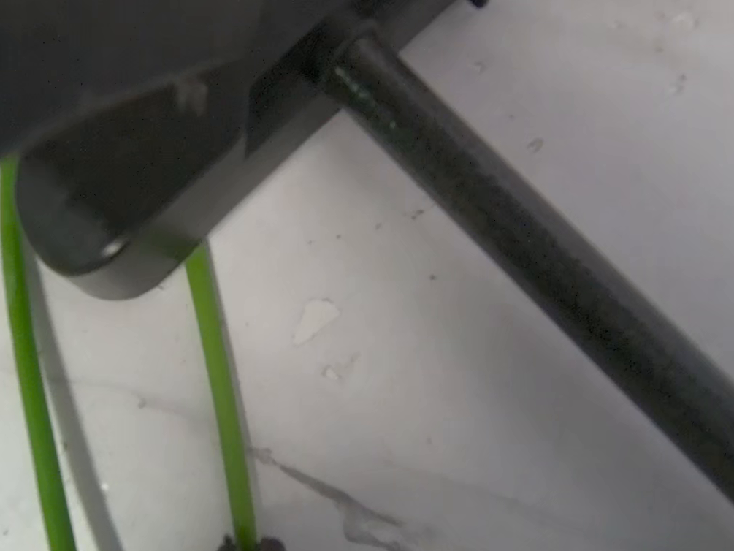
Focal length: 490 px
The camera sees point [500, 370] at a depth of 11.1 cm.
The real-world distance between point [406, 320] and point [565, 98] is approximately 5.9 cm.
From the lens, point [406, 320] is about 10.9 cm away.
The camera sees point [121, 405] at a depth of 9.5 cm.
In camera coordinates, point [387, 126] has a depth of 9.3 cm.
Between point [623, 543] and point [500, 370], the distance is 3.7 cm.
